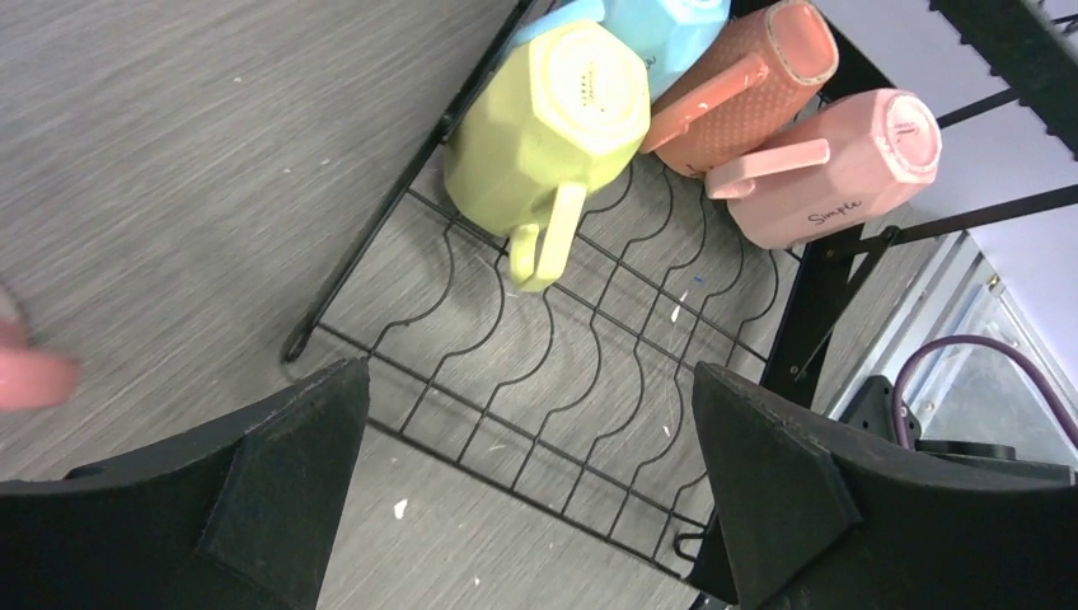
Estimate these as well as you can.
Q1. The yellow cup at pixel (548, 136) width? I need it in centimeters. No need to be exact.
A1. 7cm

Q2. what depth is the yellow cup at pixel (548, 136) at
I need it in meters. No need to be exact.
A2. 0.23m

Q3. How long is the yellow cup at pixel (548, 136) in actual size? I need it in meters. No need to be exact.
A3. 0.12m

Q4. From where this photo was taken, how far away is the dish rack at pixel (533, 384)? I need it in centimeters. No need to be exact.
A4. 33cm

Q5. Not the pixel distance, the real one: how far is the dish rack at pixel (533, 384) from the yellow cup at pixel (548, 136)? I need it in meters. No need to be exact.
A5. 0.16m

